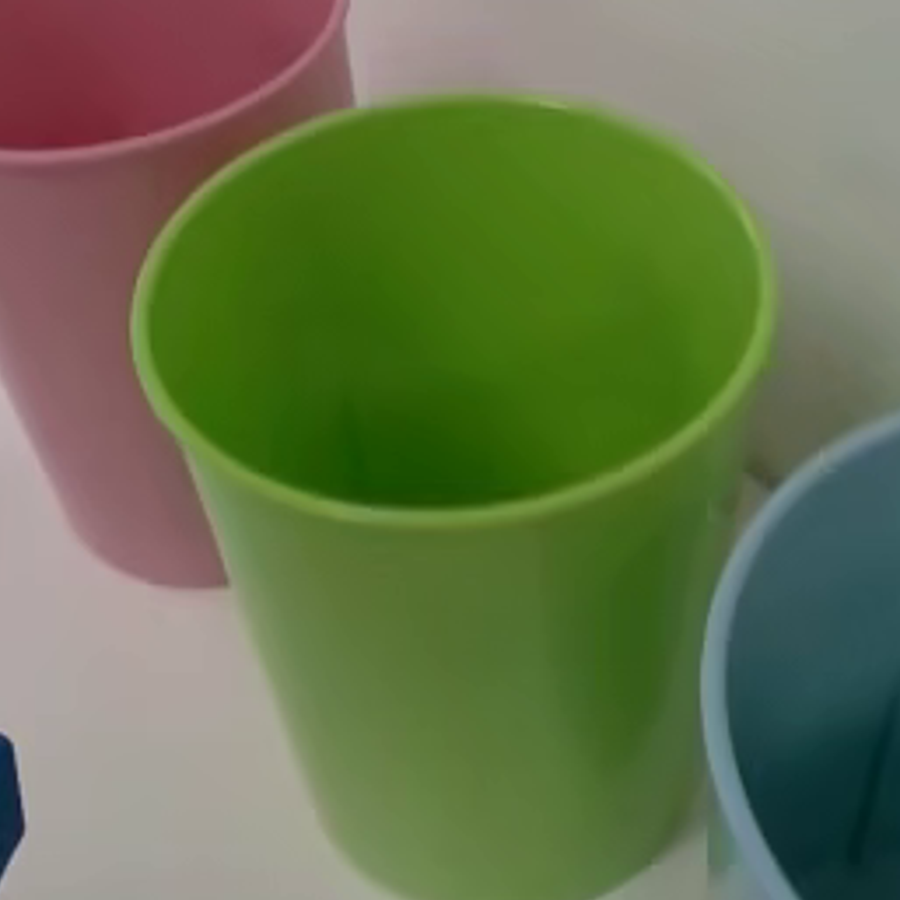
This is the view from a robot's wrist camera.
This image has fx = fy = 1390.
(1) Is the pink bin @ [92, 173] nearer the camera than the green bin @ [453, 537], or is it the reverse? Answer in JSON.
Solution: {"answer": "green bin"}
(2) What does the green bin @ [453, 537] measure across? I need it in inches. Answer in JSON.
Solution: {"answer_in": 5.8}
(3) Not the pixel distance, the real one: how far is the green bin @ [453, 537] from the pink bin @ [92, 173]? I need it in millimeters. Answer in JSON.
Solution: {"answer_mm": 174}
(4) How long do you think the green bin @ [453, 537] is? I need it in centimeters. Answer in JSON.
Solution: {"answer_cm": 26.5}
